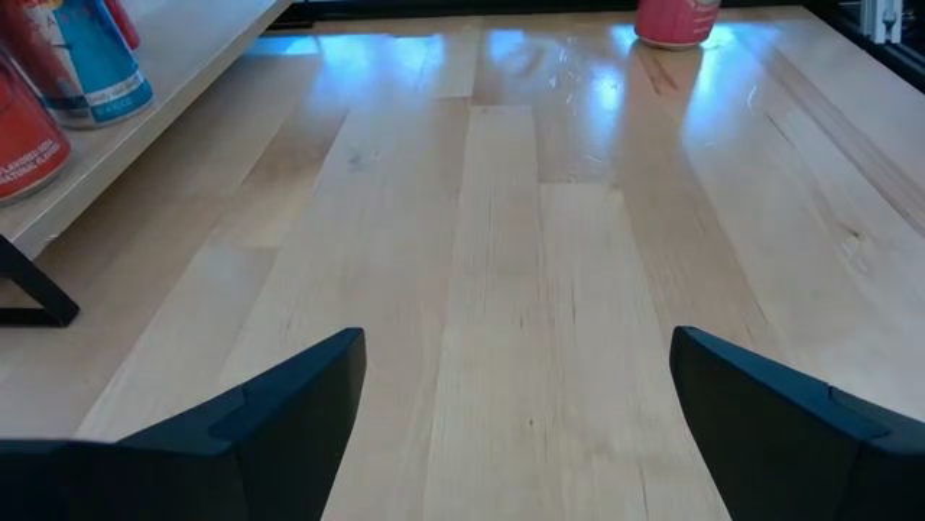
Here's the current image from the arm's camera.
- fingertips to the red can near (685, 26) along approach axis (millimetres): 333
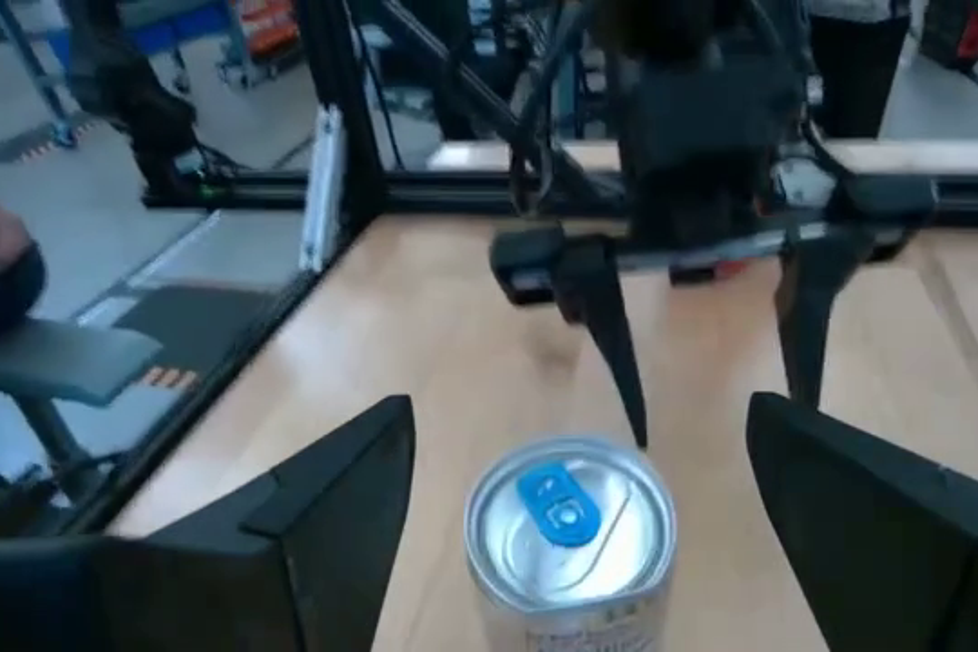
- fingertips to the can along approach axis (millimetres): 17
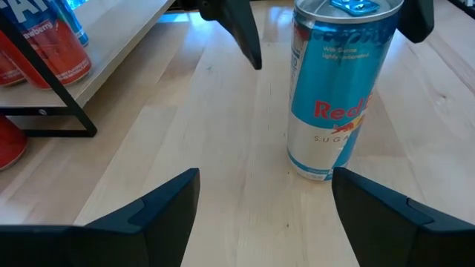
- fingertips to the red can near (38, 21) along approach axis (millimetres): 141
